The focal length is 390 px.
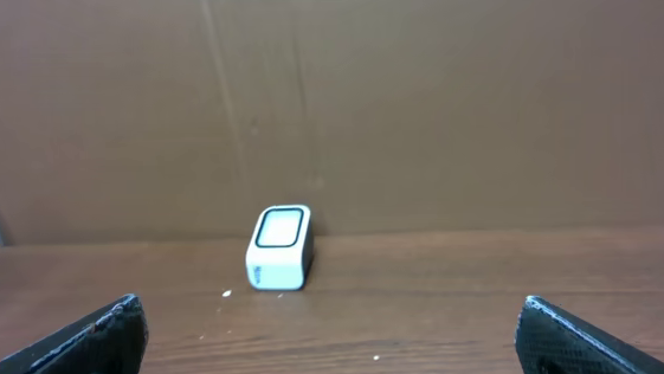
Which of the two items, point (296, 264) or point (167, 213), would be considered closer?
point (296, 264)

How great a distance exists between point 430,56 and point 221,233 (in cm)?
52.3

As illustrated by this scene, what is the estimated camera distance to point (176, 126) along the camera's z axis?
2.335ft

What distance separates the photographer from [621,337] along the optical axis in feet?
1.413

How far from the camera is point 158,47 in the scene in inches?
25.88

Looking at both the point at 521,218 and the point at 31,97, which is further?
the point at 31,97

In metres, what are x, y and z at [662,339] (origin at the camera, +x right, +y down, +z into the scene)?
(0.359, 0.165, 0.422)

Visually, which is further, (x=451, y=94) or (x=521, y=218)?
(x=521, y=218)

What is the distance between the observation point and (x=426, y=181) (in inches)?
25.94

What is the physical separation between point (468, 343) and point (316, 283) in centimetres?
23.9

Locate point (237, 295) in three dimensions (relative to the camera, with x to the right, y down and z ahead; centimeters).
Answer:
(-14.8, 16.9, 60.4)

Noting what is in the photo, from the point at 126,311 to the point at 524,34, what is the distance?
0.610 meters

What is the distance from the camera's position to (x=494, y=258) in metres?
0.594

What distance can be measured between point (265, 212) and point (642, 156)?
59.5 centimetres

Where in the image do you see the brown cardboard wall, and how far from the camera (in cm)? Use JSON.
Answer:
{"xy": [427, 83], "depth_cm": 59.4}

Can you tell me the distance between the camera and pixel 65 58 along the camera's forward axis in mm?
702

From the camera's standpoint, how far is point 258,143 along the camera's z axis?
69.3 centimetres

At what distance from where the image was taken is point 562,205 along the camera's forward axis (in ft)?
2.063
